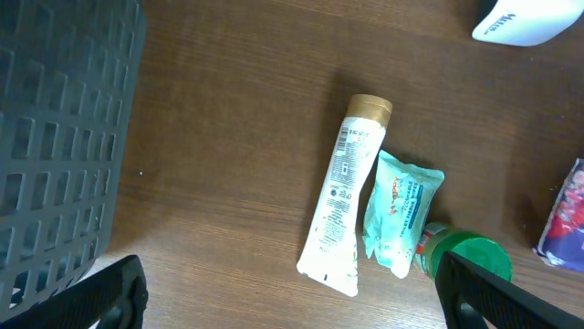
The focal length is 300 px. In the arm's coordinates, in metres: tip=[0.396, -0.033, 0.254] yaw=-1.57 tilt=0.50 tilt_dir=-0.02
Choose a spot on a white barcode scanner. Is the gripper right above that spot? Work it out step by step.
White barcode scanner: at (520, 22)
Spot straight below the gripper: (288, 202)
Gap right in the image ~ 0.250 m
Gap up in the image ~ 0.201 m
Image right, in the arm's axes = (cos(yaw), sin(yaw)) = (cos(-1.57), sin(-1.57)) = (0.001, -1.000)
Image up, in the arm's axes = (-sin(yaw), cos(yaw)) = (1.000, 0.001)
Move = gap right * image right + gap up * image up = 0.250 * (0.001, -1.000) + 0.201 * (1.000, 0.001) = (0.201, -0.250) m
Target = tip + move = (0.396, -0.033) + (0.201, -0.250) = (0.597, -0.283) m
Length of the move = sqrt(0.201**2 + (-0.250)**2) = 0.321 m
Lined up (within 0.02 m)? 0.321 >= 0.02, so no
